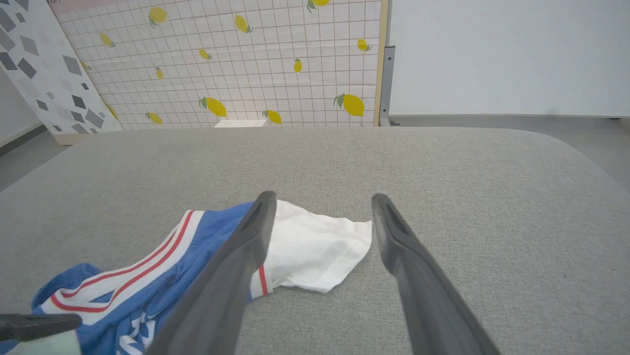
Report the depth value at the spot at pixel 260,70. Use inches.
Its depth is about 33.0 in.
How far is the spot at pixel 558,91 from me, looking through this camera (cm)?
Estimated at 85.2 cm.
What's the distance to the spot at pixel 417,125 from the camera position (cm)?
About 101.9 cm from the camera.
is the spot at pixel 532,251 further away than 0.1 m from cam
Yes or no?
yes
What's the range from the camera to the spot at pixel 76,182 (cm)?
It's roughly 37.3 cm from the lens.
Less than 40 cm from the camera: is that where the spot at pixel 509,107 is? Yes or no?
no
